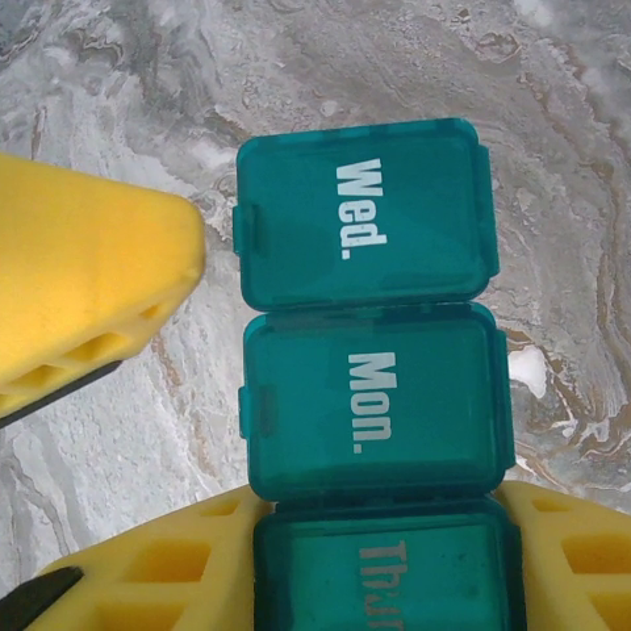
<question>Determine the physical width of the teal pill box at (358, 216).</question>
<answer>Approximately 0.028 m.</answer>
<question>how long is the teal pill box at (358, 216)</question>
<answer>Approximately 0.040 m.</answer>
